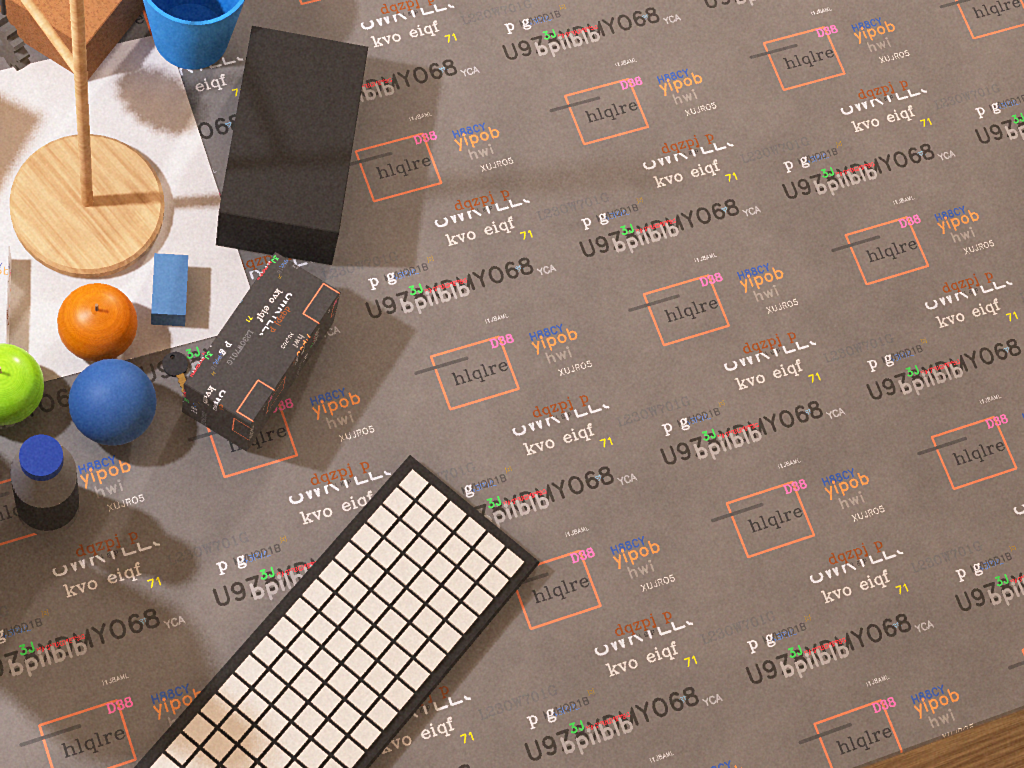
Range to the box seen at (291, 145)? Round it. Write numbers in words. one hundred seventy centimetres
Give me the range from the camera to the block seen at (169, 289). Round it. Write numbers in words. one hundred sixty-nine centimetres
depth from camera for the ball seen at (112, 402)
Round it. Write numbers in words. one hundred sixty-one centimetres
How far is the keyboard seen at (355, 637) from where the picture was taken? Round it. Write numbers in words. one hundred sixty-three centimetres
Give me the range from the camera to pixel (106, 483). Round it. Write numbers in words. one hundred sixty-six centimetres
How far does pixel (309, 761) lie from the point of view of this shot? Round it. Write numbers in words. one hundred sixty centimetres
